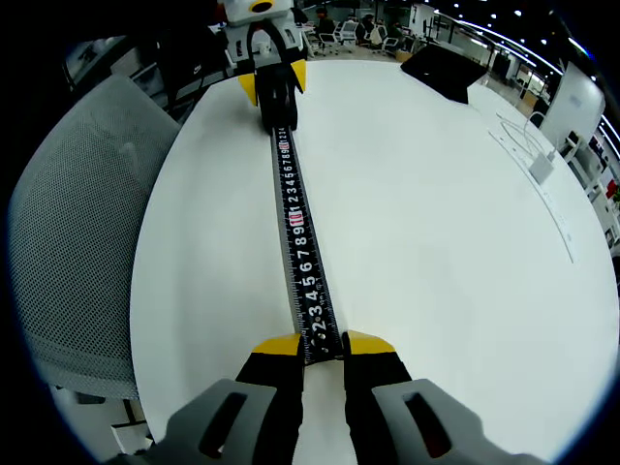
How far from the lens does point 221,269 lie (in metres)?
0.151

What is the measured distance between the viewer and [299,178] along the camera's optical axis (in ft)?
0.596

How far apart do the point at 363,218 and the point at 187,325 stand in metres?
0.169

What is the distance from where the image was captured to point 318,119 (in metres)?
0.248

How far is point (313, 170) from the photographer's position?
7.74 inches

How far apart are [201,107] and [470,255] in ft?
1.738

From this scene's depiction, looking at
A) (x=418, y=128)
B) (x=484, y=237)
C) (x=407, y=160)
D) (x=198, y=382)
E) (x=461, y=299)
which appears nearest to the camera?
(x=198, y=382)

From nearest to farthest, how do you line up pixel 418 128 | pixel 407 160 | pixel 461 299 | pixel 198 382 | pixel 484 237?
pixel 198 382, pixel 461 299, pixel 484 237, pixel 407 160, pixel 418 128

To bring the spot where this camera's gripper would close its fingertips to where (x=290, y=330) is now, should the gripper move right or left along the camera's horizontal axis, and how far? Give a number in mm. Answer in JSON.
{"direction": "left", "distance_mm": 23}

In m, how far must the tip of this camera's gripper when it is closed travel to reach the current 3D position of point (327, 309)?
0.016

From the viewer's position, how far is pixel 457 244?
0.495ft

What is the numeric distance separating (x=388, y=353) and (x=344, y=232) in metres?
0.102

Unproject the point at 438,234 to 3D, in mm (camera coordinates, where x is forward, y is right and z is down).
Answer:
(156, 104, -3)

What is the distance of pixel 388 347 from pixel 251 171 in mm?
199

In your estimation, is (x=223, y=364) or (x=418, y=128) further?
(x=418, y=128)

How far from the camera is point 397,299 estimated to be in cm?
13.4

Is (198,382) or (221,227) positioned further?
(221,227)

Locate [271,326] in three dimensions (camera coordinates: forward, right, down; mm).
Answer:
(129, -32, 61)

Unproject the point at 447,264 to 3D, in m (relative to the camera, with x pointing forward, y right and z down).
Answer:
(0.143, 0.105, 0.022)

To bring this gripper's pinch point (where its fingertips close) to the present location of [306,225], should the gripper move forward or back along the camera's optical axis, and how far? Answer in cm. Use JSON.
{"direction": "forward", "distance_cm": 3.1}

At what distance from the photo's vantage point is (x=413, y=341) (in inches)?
4.65

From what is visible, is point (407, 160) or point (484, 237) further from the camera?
point (407, 160)

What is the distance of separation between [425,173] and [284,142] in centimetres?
15.9

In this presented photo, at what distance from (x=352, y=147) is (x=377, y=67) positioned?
450mm

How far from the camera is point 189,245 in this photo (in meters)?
0.163

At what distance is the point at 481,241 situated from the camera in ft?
0.494

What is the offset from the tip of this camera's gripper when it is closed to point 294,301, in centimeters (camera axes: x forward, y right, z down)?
(0.4, -1.9, -2.0)
